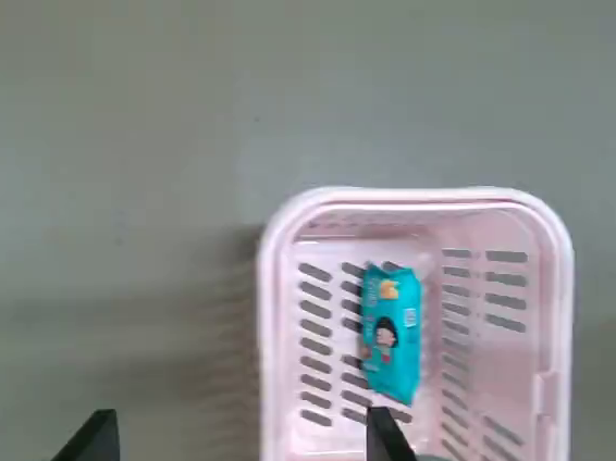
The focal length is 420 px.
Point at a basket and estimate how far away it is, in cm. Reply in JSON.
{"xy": [489, 250], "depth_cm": 32.8}
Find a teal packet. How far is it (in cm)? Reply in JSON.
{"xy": [392, 288], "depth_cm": 36.8}
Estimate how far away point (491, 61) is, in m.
0.408
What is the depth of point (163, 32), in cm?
38.7
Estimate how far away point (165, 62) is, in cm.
38.9
